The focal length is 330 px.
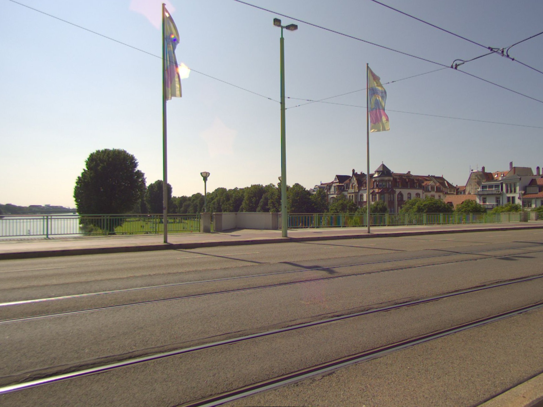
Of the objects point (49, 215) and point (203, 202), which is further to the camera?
point (203, 202)

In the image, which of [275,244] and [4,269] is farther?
[275,244]

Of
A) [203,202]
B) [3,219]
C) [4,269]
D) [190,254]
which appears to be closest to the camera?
[4,269]

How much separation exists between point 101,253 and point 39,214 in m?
6.88

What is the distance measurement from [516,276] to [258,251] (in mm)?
7279

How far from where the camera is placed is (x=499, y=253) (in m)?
9.95

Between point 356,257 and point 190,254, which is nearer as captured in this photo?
point 356,257

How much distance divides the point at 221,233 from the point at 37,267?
954 cm

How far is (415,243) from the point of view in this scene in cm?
1377

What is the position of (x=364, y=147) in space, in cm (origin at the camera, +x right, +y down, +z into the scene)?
(568, -330, 2020)

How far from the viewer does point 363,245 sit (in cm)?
1329

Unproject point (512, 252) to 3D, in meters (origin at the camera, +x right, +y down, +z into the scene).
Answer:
(7.40, 1.45, 10.12)

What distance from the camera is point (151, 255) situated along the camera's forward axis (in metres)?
11.0

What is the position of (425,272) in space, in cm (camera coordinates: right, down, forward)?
(329, 141, 705)

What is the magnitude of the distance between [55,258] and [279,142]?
10937 mm

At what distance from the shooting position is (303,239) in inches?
643

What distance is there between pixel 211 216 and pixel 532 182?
266ft

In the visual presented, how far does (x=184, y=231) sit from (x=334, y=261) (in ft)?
39.8

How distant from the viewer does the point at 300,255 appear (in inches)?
412

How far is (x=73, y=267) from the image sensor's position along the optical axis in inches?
340

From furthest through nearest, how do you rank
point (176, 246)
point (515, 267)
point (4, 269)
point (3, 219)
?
point (3, 219)
point (176, 246)
point (4, 269)
point (515, 267)

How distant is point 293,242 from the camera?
15.0 metres

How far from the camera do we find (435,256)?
9289 mm
